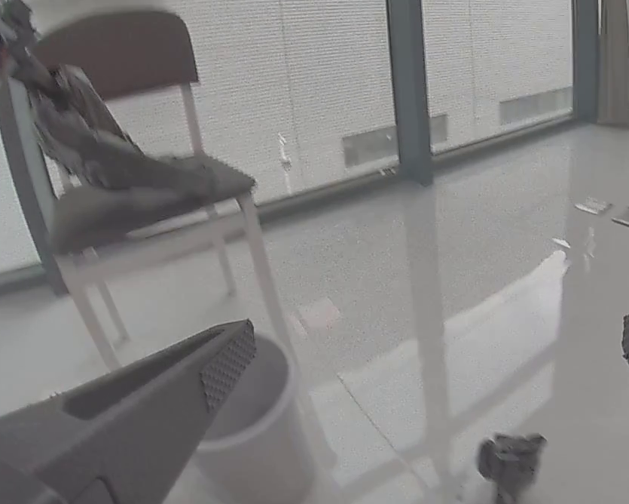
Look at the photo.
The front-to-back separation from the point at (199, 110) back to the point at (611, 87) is 428mm.
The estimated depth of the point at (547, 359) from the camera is 755mm.
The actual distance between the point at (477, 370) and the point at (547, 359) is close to 153mm.
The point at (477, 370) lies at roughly 794mm from the camera.
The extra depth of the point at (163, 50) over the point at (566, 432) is 258mm.
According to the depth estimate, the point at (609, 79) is 1808mm from the camera.
